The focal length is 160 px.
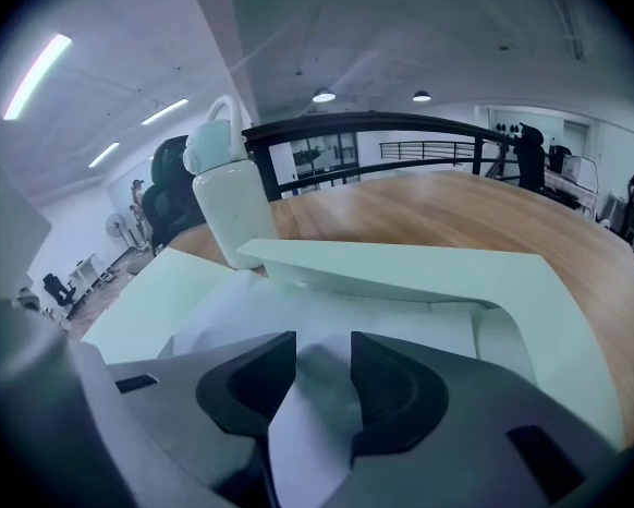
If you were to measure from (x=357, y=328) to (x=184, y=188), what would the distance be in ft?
2.594

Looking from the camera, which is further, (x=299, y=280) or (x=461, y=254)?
(x=299, y=280)

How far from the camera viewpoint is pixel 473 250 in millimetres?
85

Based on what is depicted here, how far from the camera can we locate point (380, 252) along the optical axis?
106mm

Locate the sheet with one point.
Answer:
(307,430)

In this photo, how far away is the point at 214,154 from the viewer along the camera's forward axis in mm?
141

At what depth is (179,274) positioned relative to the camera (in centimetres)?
21.0

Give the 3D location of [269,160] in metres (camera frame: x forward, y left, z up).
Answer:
(0.562, 0.181, 0.350)

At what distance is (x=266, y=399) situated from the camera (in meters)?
0.067

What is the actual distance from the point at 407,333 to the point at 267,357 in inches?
4.27

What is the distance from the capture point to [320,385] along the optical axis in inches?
3.71

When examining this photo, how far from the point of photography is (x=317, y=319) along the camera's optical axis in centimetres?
13.5

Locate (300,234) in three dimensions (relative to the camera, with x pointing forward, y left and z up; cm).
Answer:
(27.6, 2.9, 3.2)

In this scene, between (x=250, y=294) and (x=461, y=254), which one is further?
(x=250, y=294)

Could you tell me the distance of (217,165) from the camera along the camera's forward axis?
14.7 centimetres

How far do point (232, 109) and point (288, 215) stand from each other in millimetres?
258

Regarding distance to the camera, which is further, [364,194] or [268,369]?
[364,194]

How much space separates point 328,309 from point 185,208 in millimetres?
789
